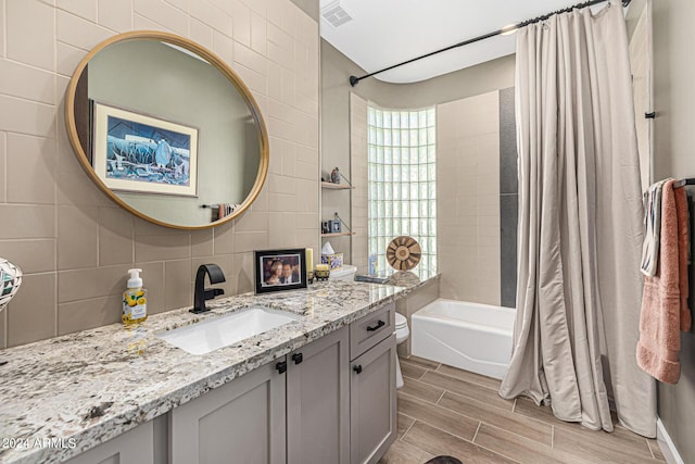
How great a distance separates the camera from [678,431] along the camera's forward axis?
140 cm

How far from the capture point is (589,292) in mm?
1808

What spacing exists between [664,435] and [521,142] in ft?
5.81

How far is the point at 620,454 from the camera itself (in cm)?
155

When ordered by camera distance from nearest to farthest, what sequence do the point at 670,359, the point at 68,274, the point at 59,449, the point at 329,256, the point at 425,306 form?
the point at 59,449 → the point at 68,274 → the point at 670,359 → the point at 329,256 → the point at 425,306

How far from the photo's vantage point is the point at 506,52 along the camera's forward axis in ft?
9.09

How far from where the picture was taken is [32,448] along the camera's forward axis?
1.48 ft

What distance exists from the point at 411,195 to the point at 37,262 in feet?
9.77

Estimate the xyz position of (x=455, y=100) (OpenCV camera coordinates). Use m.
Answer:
(1.09, -1.33, 3.09)

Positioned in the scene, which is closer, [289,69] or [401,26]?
[289,69]

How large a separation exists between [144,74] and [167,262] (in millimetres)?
674

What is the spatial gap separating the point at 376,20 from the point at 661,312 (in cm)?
241

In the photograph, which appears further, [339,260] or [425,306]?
[425,306]

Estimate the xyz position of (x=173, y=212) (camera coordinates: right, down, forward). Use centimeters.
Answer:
(-65, -7, 114)

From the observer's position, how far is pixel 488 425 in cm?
179

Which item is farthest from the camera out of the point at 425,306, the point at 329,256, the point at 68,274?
the point at 425,306

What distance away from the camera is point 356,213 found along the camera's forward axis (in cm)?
297

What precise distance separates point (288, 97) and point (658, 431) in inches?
105

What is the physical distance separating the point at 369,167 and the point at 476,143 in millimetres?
1060

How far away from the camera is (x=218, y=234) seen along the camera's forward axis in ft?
4.30

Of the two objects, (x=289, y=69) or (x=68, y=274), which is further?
(x=289, y=69)

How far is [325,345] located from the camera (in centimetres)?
104

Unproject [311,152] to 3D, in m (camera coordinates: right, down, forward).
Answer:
(-0.21, -0.46, 1.78)
